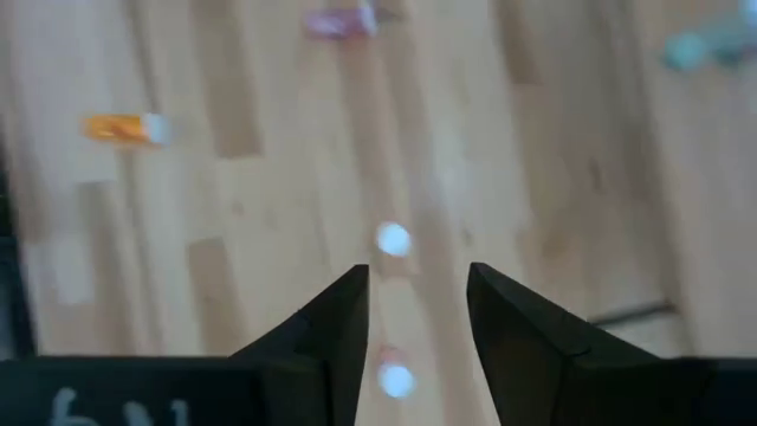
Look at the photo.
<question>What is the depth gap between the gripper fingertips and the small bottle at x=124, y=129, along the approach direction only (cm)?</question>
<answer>about 26.1 cm</answer>
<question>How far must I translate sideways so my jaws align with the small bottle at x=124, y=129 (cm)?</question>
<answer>left: 25.2 cm</answer>
